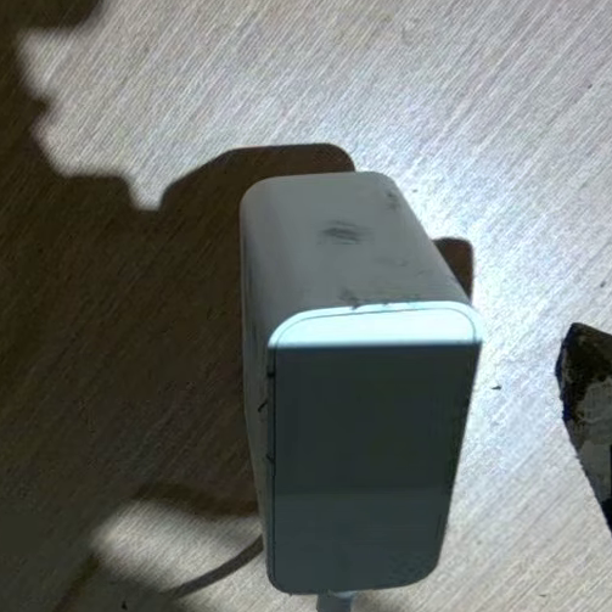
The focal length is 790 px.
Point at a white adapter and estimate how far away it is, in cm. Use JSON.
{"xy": [359, 315], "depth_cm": 10.2}
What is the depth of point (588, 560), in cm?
17.7
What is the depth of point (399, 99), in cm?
14.7
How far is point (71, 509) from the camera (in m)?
0.17
